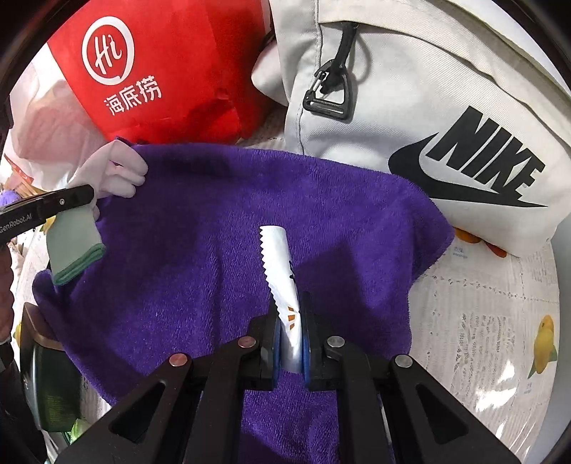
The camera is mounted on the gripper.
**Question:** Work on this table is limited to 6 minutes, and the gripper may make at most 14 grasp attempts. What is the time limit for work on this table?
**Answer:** The time limit is 6 minutes.

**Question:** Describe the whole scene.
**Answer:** A gripper reaches over purple fabric on a patterned table covering, with a slim white item between its jaws. A red bag with white markings and a pale grey bag with a black design and a dark clip sit behind it. Another dark arm with a white and green item shows at the left edge.

**Question:** What depth does the camera see the spot at 458,335 at in cm?
**Answer:** 11.3

**Question:** At what distance from the camera does the small white sachet at 280,264 appear in cm?
**Answer:** 10.1

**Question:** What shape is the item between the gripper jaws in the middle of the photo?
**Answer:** Long and narrow

**Question:** which one is more distant the spot at 393,197 or the grey Nike bag at 445,106
**Answer:** spot at 393,197

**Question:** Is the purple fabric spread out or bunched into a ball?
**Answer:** The purple fabric is spread out.

**Question:** Report the depth value at the spot at 428,143. Measure in cm.
**Answer:** 9.8

